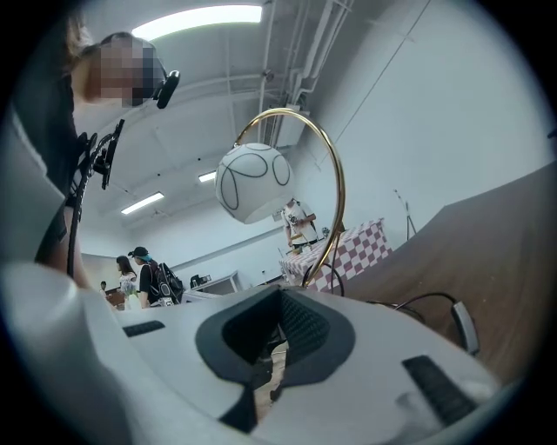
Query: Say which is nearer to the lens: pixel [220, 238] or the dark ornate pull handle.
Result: Not in frame.
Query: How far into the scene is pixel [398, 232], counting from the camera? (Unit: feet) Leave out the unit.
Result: 4.8
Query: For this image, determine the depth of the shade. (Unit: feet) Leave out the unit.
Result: 0.5
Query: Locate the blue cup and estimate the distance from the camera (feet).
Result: Can't see any blue cup.
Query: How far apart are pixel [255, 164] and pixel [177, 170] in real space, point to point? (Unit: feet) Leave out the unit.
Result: 11.1
